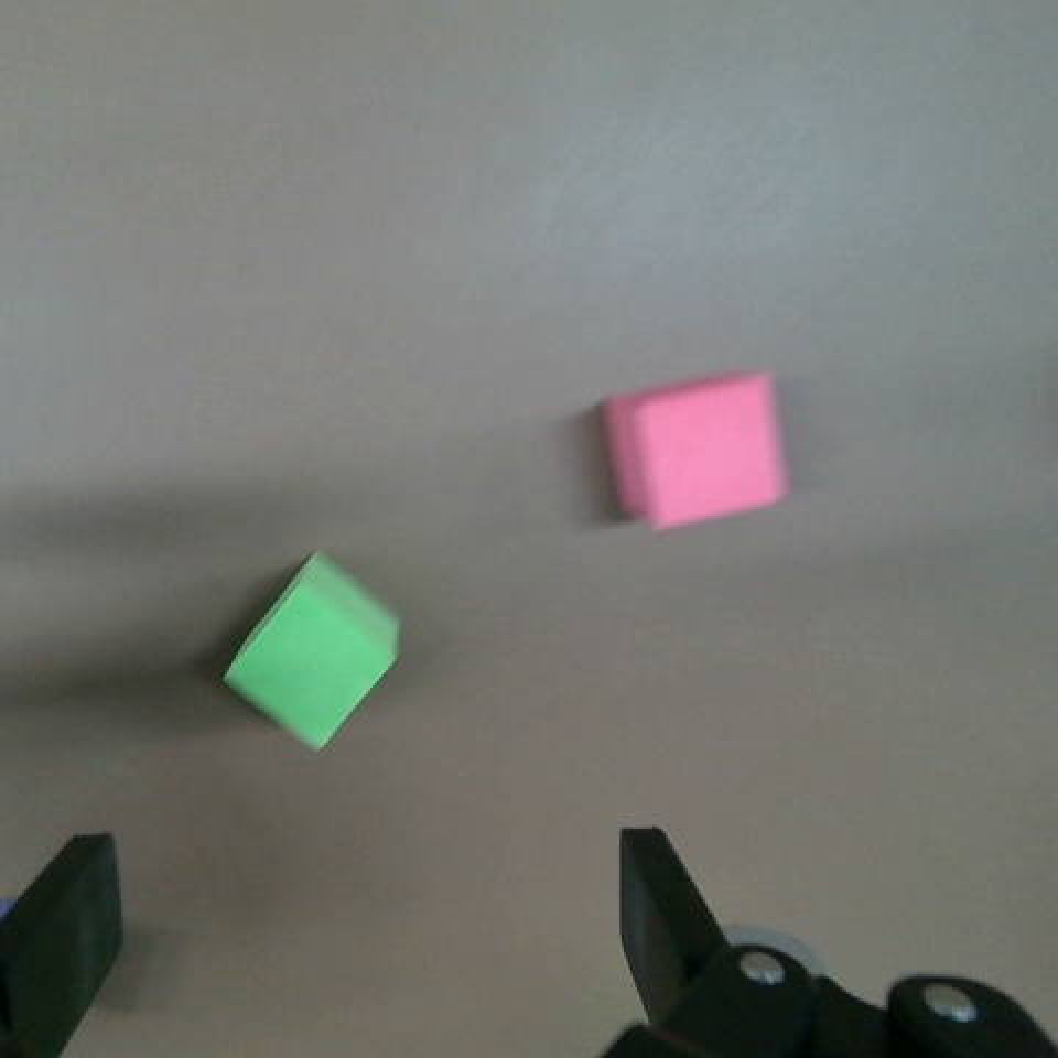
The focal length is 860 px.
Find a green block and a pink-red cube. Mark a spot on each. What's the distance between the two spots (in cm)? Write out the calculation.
Green block: pixel (322, 644), depth: about 39.9 cm
Pink-red cube: pixel (695, 446), depth: about 38.7 cm
Difference across the image: about 19.3 cm
Depth difference = 39.9 - 38.7 = 1.2 cm
Distance = sqrt(difference across the image^2 + depth difference^2) = sqrt(19.3^2 + 1.2^2) = 19.3 cm
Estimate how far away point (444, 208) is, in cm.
41.9
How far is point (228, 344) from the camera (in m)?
0.43
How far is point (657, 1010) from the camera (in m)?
0.12
